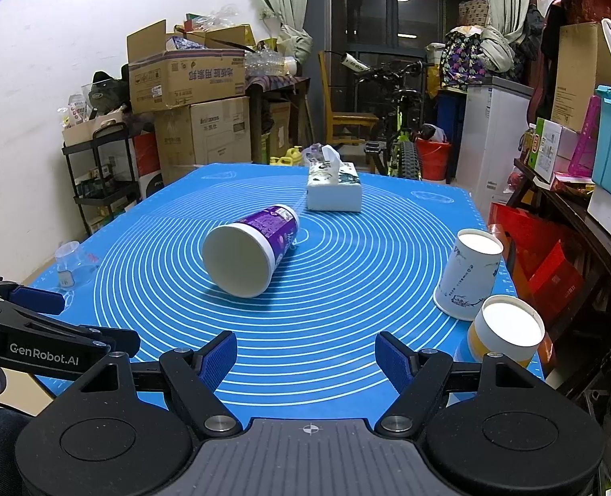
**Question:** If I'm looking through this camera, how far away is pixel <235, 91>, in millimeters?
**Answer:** 1194

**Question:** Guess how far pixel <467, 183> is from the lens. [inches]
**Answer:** 61.0

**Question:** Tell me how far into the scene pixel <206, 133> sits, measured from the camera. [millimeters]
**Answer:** 1098

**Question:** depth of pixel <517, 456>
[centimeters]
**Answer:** 3.5

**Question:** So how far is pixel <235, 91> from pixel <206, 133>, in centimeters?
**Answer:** 27.4

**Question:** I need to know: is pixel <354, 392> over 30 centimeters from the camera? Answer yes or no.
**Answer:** No.

